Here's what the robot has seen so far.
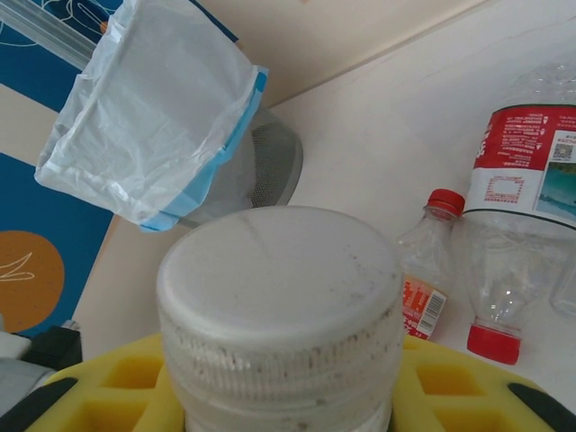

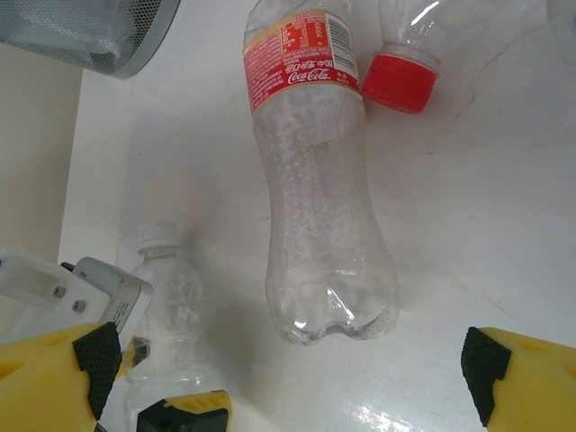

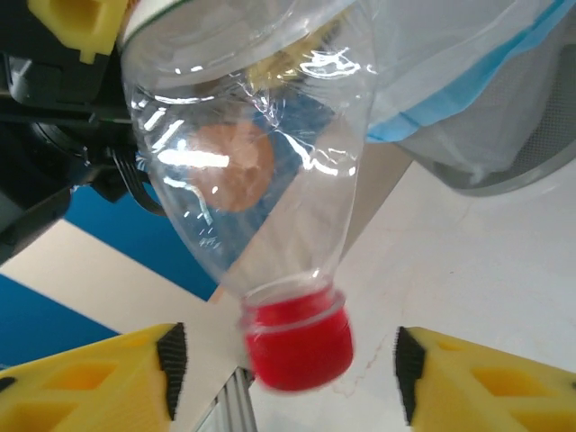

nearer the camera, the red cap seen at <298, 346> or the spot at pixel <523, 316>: The red cap seen at <298, 346>.
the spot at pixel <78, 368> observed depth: 7.1 centimetres.
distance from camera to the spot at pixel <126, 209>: 56.4 centimetres.
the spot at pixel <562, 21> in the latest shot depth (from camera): 31.0 centimetres.
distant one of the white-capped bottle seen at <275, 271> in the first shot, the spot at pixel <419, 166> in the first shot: The spot at pixel <419, 166> in the first shot.
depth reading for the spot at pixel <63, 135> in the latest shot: 16.3 centimetres.
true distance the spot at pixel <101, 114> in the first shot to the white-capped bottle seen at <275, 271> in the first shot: 34.4 centimetres.
